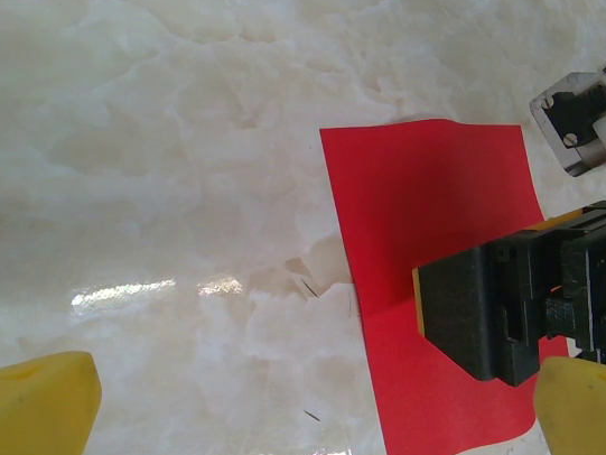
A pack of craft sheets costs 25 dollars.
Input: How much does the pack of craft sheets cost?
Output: The pack of craft sheets costs 25 dollars.
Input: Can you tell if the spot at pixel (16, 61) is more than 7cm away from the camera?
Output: Yes.
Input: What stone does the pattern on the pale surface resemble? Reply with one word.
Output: Marble
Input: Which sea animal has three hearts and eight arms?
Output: An octopus
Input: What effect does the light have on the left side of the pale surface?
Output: Bright, shiny reflections
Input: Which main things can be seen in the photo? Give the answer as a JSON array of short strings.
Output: ["red sheet", "glossy pale surface", "black and yellow mechanical part", "metal bracket", "yellow gripper fingers"]
